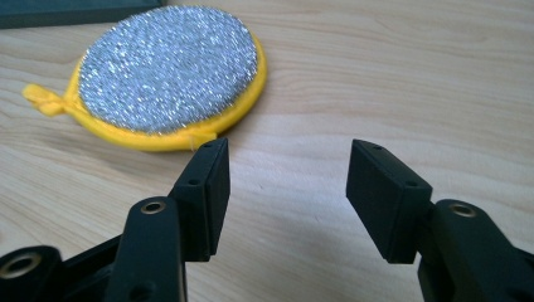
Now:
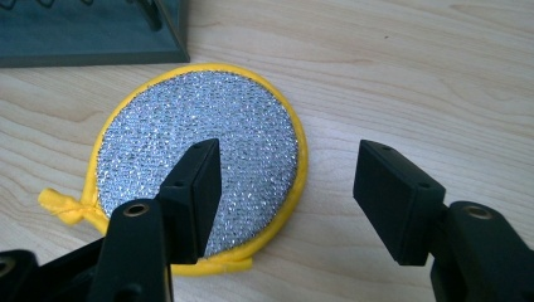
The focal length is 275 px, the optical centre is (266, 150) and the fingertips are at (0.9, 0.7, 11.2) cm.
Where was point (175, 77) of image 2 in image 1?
[155, 10]
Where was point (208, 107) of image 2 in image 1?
[182, 27]
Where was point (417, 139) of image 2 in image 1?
[359, 59]
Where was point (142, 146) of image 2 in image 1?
[122, 54]
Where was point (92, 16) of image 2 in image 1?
out of view
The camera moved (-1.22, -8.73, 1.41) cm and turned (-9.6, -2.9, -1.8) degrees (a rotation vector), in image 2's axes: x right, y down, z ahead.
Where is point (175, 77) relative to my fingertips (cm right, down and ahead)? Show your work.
Same point in image 1: (155, 10)
Lens distortion: small
Corrected for the turn = (155, 10) rotated by (9.6, 2.9, 1.8) degrees = (165, -54)
Disparity in y = -54 − 77 = -131 px
Pixels from centre = -54 − 150 = -204 px
Depth = (focal length × move down − pixels from centre × move ahead) / disparity = (275 × (-8.73) − (-204) × 1.41) / (-131) = (-2400.75 − (-287.64)) / (-131) = -2113.11 / (-131) = 16.1 cm
Right of the camera = (x − centre x) × depth / focal length = (175 − 266) × 16.1 / 275 = -5.3 cm
Down from the camera = (y − centre y) × depth / focal length = (77 − 150) × 16.1 / 275 = -4.3 cm
Offset = (right, down, depth) − fingertips = (-5.3, -4.3, 16.1) − (0.9, 0.7, 11.2) = (-6.2, -5.0, 4.9) cm
Between the fingers? no
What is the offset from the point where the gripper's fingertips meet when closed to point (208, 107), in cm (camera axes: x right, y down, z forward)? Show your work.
Same point in image 1: (182, 27)
Lens distortion: small
Corrected for the turn = (182, 27) rotated by (9.6, 2.9, 1.8) degrees = (195, -34)
Disparity in y = -34 − 107 = -141 px
Pixels from centre = -34 − 150 = -184 px
Depth = (focal length × move down − pixels from centre × move ahead) / disparity = (275 × (-8.73) − (-184) × 1.41) / (-141) = (-2400.75 − (-259.44)) / (-141) = -2141.31 / (-141) = 15.2 cm
Right of the camera = (x − centre x) × depth / focal length = (208 − 266) × 15.2 / 275 = -3.2 cm
Down from the camera = (y − centre y) × depth / focal length = (107 − 150) × 15.2 / 275 = -2.4 cm
Offset = (right, down, depth) − fingertips = (-3.2, -2.4, 15.2) − (0.9, 0.7, 11.2) = (-4.1, -3.1, 4.0) cm
Between the fingers? no
